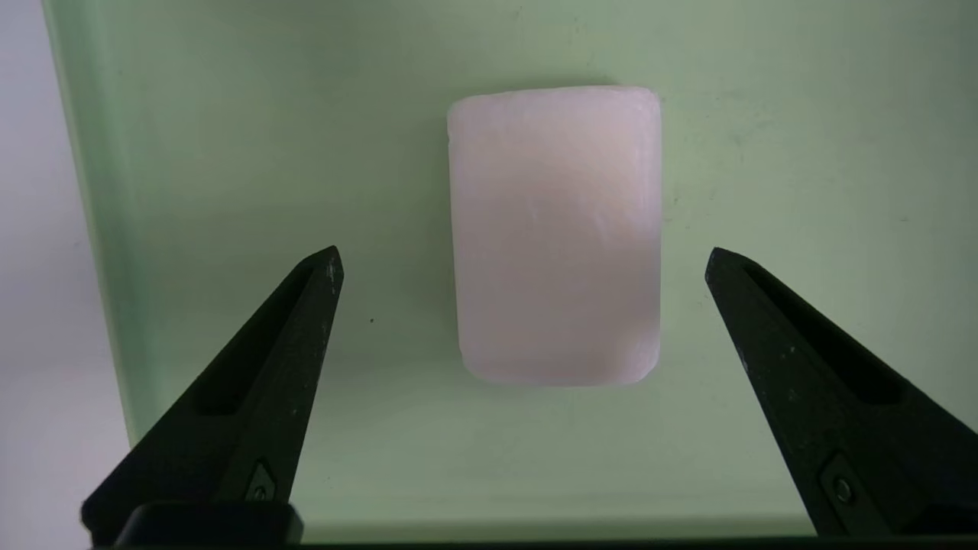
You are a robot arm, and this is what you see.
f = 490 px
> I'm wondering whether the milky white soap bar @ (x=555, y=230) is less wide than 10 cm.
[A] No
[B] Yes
[B]
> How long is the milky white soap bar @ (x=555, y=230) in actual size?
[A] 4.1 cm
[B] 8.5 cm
[B]
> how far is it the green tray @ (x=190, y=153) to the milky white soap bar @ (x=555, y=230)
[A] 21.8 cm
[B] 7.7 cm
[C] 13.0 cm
[C]
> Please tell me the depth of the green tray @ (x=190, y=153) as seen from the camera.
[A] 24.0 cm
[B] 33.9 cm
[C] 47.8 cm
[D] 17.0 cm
[D]
